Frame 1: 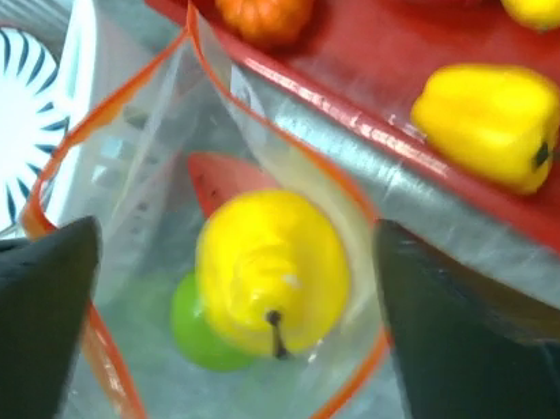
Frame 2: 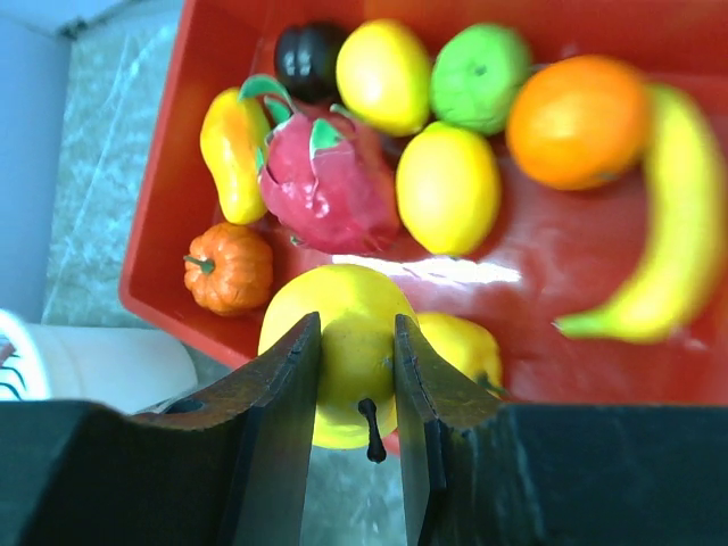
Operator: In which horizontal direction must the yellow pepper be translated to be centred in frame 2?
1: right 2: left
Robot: 1: right
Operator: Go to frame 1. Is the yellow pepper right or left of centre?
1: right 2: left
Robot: 1: right
